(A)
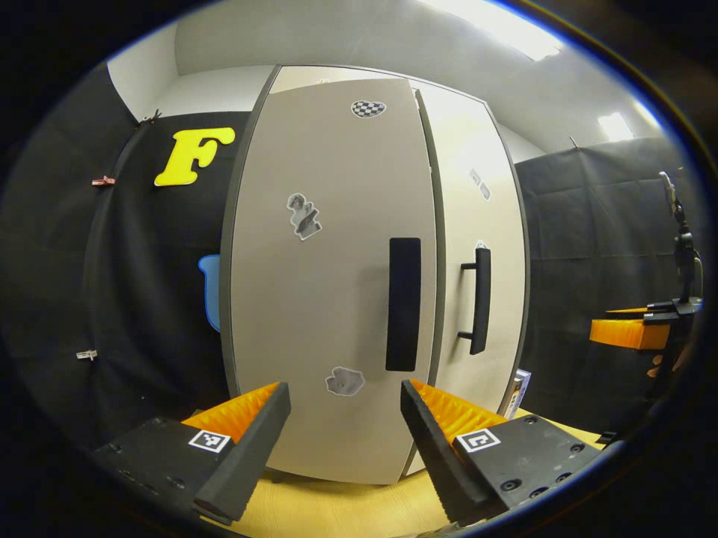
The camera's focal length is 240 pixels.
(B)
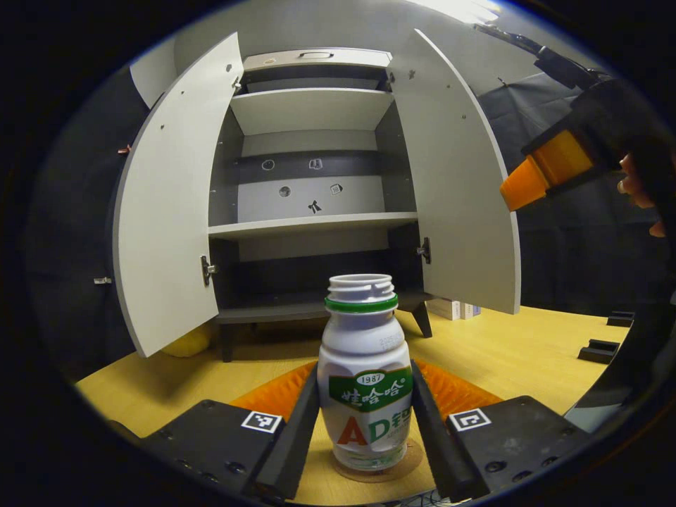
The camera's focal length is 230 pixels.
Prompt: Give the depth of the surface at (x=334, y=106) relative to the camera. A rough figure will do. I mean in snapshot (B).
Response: 23 in.

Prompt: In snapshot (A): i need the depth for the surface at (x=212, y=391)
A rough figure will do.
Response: 24 in.

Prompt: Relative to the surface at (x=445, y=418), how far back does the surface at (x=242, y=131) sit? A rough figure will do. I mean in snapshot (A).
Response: 25 in.

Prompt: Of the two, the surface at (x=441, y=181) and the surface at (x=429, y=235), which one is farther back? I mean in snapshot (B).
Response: The surface at (x=429, y=235).

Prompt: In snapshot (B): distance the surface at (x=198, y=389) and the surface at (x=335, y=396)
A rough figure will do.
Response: 16 in.

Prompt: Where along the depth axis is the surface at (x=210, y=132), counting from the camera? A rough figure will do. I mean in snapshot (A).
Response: 26 in.

